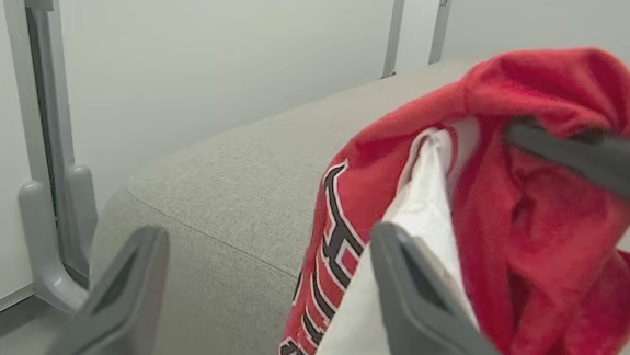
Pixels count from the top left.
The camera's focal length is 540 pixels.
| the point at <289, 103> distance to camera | 123.1 centimeters |
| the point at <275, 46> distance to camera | 111.6 centimeters |
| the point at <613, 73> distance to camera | 16.1 centimeters |
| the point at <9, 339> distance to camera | 77.3 centimeters |
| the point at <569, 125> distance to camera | 16.5 centimeters |
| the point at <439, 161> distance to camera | 17.8 centimeters |
